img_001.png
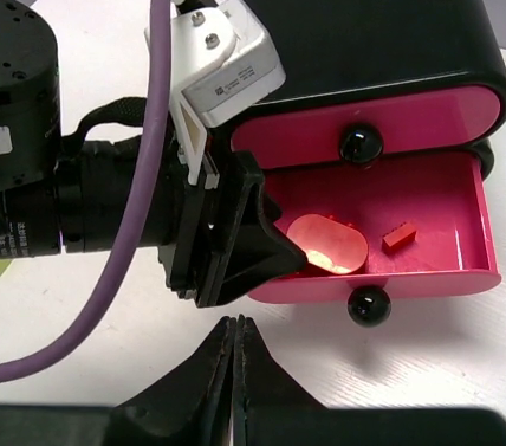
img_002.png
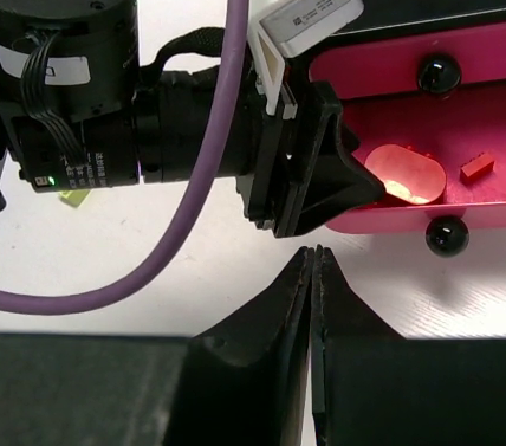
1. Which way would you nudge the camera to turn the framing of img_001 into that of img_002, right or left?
Left
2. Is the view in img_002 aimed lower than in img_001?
Yes
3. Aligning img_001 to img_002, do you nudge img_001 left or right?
Right
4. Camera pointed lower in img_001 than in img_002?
No
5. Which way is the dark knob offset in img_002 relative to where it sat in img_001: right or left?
Right
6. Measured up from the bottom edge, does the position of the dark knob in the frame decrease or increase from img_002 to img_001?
Decrease
